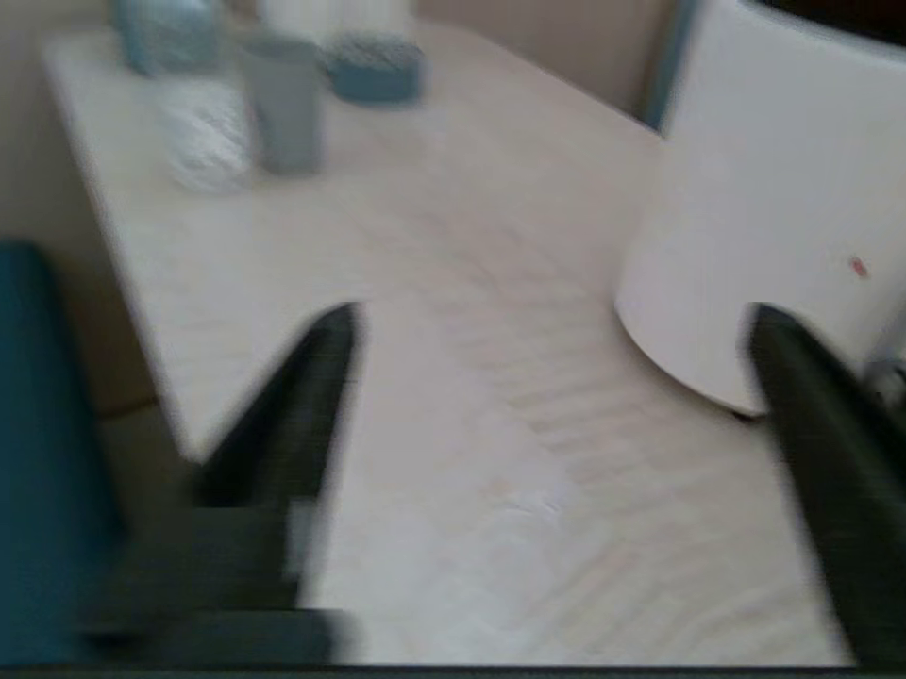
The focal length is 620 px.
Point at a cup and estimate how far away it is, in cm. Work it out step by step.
Location: (277, 59)
Edge pixels: (251, 105), (319, 99)
Apparent size = √((319 - 251)² + (105 - 99)²) = 68 px
Physical size ≈ 6.6 cm
Depth = focal length × physical size / apparent size = 620 × 6.6 / 68 = 60.2 cm
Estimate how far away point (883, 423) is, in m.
0.11
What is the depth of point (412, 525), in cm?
35.4
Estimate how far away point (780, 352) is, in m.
0.13
